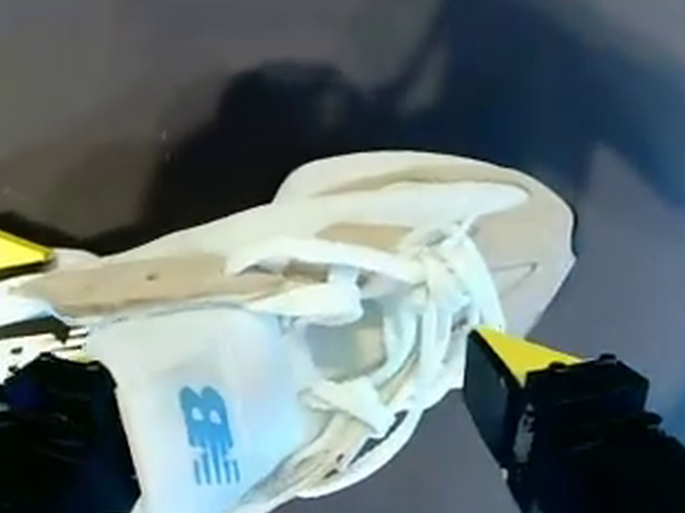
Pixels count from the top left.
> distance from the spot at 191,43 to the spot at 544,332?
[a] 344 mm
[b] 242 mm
[b]
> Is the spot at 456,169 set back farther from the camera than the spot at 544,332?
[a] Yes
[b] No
[b]
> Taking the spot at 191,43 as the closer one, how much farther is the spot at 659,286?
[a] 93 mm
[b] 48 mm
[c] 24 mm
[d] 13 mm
[a]
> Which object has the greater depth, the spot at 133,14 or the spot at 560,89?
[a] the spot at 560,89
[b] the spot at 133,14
[a]
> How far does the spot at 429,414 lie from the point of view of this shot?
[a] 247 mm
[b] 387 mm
[a]
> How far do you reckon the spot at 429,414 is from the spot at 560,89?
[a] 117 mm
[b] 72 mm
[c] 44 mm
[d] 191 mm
[d]
